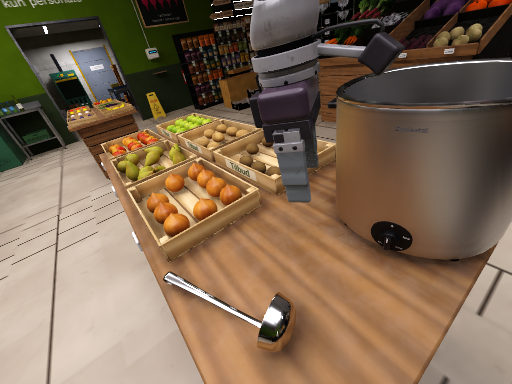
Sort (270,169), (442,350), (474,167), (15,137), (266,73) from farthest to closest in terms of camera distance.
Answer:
(15,137) → (442,350) → (270,169) → (474,167) → (266,73)

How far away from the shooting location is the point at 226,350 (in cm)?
37.5

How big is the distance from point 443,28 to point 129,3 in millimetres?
6110

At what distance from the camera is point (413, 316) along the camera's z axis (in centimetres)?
36.6

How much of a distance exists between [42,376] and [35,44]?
1240.7cm

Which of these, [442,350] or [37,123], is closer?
[442,350]

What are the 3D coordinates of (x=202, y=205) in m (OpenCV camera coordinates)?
(-0.148, 0.037, 0.628)

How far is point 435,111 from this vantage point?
301 mm

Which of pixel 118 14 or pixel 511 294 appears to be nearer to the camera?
pixel 511 294

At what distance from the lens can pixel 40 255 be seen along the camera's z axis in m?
1.924

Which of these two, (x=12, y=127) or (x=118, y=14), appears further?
(x=118, y=14)

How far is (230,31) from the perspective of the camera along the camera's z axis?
218.68 inches

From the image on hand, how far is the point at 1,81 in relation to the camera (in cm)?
437.1

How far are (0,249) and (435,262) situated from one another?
10.576 ft

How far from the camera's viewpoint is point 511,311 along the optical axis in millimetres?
978

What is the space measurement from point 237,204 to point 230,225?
0.211ft

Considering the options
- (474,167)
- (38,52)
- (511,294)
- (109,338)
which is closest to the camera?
(474,167)

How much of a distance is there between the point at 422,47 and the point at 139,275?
304.2 cm

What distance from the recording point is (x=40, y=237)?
2.160 metres

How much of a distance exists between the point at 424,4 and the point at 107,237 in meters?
3.968

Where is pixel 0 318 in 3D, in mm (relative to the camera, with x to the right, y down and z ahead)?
(-1628, 806, 1447)

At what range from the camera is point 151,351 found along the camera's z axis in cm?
111.1

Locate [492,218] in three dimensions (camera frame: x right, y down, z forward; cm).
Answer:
(37.8, 4.2, 36.2)
